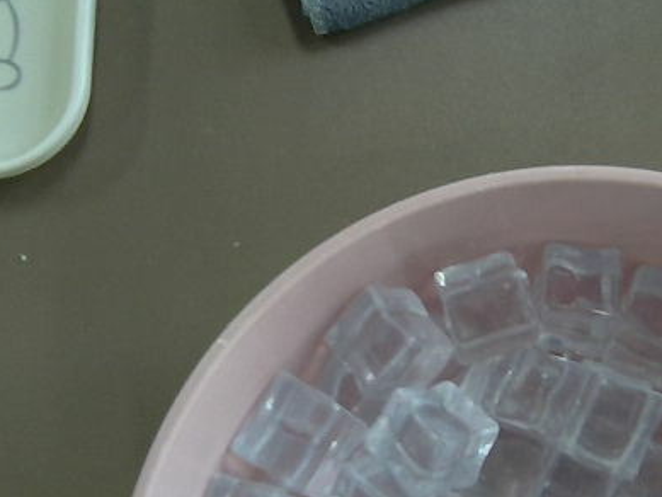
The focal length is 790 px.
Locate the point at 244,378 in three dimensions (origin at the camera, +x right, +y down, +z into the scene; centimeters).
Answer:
(-2.0, 3.1, 18.5)

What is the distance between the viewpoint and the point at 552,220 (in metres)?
0.186

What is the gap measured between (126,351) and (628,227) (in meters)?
0.174

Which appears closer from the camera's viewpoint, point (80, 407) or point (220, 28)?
point (80, 407)

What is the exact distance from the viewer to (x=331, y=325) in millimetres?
201

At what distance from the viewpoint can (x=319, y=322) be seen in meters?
0.196

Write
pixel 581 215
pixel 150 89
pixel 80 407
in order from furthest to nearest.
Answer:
pixel 150 89
pixel 80 407
pixel 581 215

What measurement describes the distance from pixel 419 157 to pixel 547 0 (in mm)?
75

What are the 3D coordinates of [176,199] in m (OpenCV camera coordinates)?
(-0.055, -0.017, 0.287)

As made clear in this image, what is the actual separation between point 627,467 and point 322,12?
182 mm

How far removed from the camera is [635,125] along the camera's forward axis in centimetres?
27.4

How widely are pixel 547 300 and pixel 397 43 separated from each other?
13.2 cm

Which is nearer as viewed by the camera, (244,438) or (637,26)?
(244,438)

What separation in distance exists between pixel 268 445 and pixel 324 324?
0.111ft

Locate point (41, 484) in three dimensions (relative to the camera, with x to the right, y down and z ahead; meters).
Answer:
(-0.097, 0.080, 0.268)

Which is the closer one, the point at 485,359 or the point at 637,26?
the point at 485,359

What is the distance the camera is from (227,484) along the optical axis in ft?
0.642

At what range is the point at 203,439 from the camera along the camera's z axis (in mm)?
181

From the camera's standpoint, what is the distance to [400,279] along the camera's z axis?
19.8cm

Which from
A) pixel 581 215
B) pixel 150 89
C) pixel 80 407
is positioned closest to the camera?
pixel 581 215

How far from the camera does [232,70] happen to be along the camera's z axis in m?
0.296

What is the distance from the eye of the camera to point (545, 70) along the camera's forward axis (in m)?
0.283
